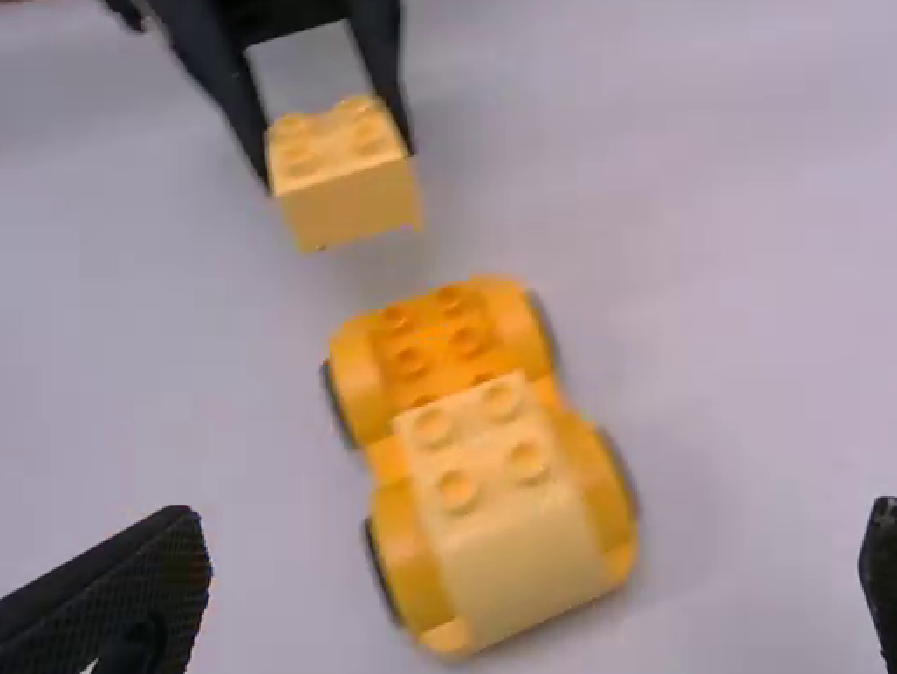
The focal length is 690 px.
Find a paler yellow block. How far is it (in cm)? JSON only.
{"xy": [341, 171], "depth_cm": 15.8}
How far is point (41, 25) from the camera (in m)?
0.358
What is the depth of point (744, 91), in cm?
28.7
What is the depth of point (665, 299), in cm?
22.2
